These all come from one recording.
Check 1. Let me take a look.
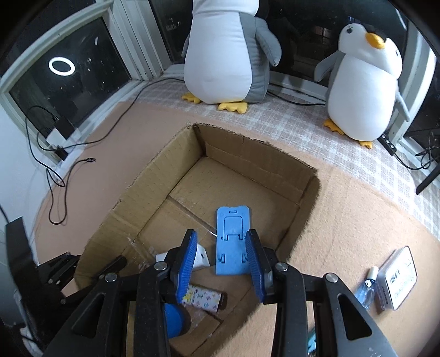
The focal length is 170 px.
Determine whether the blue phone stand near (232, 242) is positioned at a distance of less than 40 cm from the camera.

Yes.

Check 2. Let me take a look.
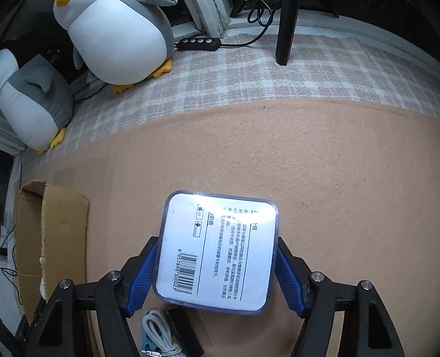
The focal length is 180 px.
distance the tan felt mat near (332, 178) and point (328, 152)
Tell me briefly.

2.4 cm or so.

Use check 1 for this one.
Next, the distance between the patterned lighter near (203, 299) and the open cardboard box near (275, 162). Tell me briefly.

approx 16.2 cm

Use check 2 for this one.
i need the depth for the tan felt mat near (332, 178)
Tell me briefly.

Around 12.6 cm.

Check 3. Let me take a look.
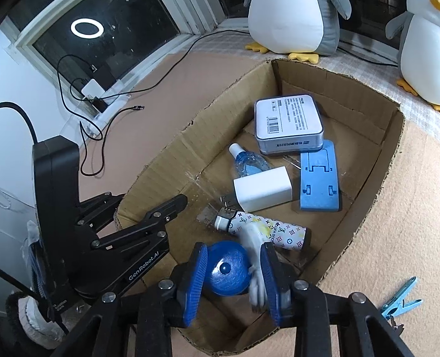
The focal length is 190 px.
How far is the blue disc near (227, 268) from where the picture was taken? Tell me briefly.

About 14.5 cm from the camera.

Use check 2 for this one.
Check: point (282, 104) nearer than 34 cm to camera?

Yes.

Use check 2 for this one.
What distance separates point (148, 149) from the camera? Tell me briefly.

Looks like 17.7 cm.

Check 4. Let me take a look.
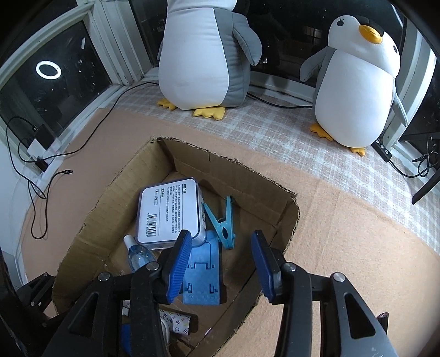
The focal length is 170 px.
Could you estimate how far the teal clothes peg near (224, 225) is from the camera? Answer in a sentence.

The depth is 16.3 cm.

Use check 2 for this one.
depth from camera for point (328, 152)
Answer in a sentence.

I'd say 13.3 cm.

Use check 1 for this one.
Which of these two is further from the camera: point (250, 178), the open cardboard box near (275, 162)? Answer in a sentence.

My answer is point (250, 178).

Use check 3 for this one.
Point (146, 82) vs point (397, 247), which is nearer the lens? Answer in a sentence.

That would be point (397, 247).

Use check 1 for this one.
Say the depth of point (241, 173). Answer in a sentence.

I'd say 22.1 cm.

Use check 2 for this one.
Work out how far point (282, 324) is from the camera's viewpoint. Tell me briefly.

Approximately 10.1 cm.

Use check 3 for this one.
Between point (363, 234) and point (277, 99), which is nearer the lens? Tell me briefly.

Closer: point (363, 234)

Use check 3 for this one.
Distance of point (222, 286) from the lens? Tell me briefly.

Somewhere near 14.0 cm.

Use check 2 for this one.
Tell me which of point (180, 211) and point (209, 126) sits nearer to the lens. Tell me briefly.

Should be point (180, 211).

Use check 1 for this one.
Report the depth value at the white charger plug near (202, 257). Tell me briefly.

Maybe 15.4 cm.

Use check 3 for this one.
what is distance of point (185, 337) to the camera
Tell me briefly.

Close to 9.5 cm.

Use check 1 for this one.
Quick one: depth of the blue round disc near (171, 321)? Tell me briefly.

Roughly 13.5 cm from the viewpoint.

